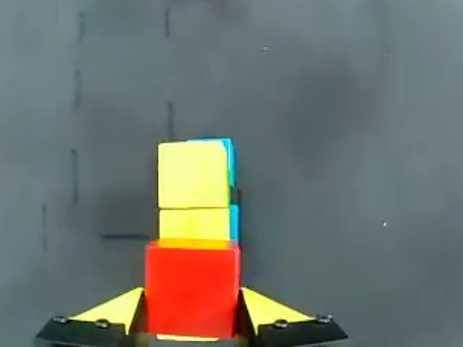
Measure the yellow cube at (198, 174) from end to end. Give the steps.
Actual span ≈ 3.1 cm
Endpoints: (159, 175), (228, 174)
Apparent span = √((228 − 159)² + (175 − 174)²) = 69 px
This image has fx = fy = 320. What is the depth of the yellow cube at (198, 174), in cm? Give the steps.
Distance = focal length × actual span / apparent span = 320 × 3.1 / 69 = 14.4 cm
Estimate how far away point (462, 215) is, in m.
0.193
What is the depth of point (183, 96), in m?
0.245
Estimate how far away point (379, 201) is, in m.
0.209
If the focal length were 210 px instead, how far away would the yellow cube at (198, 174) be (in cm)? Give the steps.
Distance = focal length × actual span / apparent span = 210 × 3.1 / 69 = 9.4 cm
